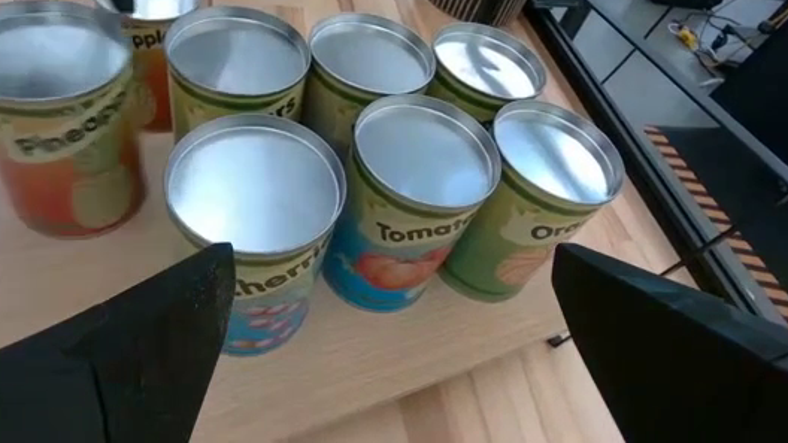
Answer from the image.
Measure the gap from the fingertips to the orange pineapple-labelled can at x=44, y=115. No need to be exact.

7 inches

